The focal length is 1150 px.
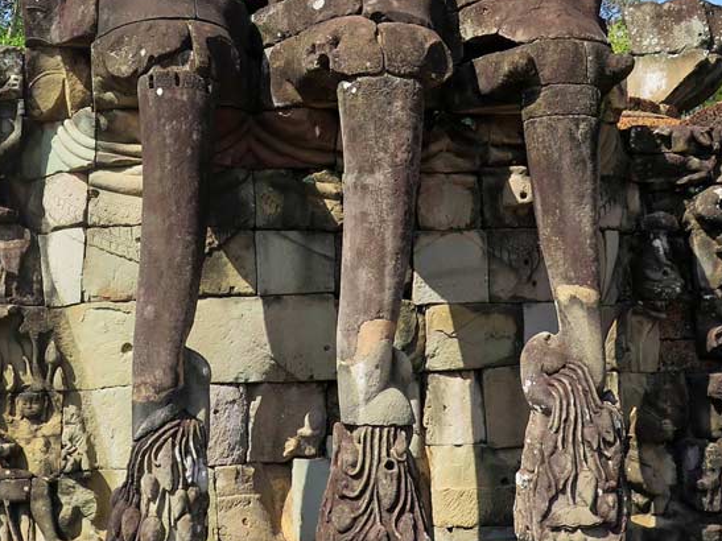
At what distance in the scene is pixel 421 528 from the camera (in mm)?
5261

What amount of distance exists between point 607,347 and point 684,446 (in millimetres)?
973

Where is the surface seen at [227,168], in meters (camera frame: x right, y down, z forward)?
(-0.77, -0.59, 6.62)

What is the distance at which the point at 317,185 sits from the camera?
6.80 m

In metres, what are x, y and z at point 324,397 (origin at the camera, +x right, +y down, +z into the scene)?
(-0.22, 0.75, 6.75)

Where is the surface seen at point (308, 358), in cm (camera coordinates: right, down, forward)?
(-31, 51, 669)

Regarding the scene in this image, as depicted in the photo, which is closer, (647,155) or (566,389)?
(566,389)

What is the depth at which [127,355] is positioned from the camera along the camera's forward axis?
655cm

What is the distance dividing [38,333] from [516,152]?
3.00 meters

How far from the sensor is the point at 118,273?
6608 millimetres

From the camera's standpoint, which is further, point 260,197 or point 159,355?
point 260,197

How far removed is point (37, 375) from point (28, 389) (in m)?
0.10

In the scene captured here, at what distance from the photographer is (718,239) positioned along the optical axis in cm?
760

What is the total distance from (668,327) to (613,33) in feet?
64.4

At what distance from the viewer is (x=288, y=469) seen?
6.69 m

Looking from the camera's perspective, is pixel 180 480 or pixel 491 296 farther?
pixel 491 296

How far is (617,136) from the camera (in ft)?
23.6

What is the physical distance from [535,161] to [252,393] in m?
2.10

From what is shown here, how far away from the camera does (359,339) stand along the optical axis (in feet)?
17.7

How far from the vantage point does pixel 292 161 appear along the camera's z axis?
6701 mm

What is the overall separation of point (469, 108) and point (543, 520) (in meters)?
2.29
